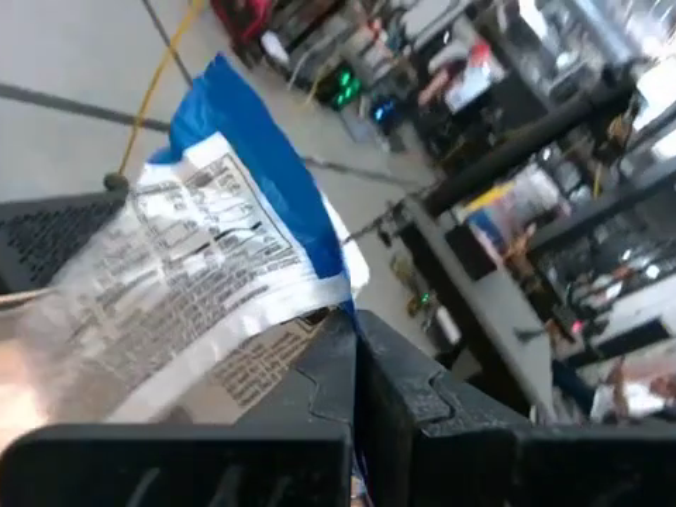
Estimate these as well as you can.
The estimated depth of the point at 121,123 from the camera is one hundred ninety centimetres.
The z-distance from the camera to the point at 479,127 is five hundred two centimetres.
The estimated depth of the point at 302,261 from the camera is twelve centimetres.
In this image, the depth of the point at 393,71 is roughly four hundred ninety-eight centimetres.
